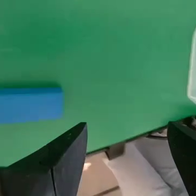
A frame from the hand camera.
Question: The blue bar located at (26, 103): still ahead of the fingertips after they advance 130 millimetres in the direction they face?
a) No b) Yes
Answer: a

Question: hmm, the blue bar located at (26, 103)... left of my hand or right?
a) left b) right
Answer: a

